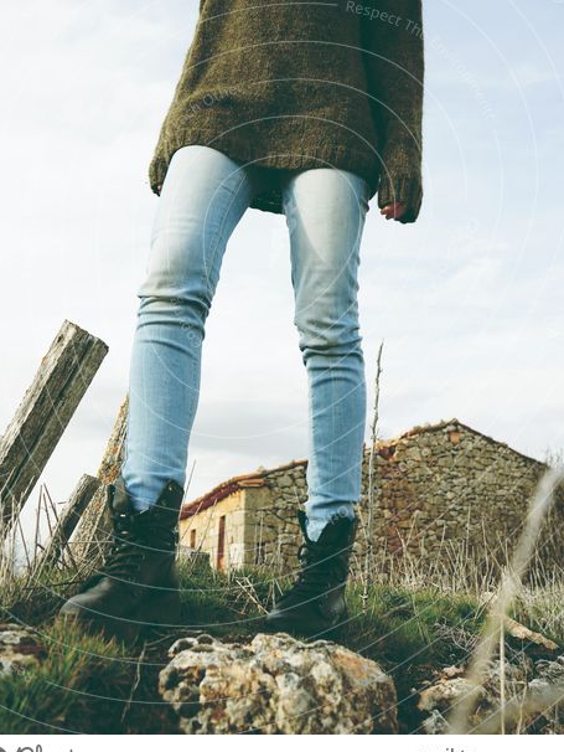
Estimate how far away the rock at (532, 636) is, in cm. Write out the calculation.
Endpoints: (504, 624), (555, 651)
Physical size: about 18.6 cm
Size in pixels = sqrt((555 - 504)^2 + (651 - 624)^2) = 58 px
Focal length: about 830 px
Depth = focal length * physical size / size in pixels = 830 * 18.6 / 58 = 266.2 cm
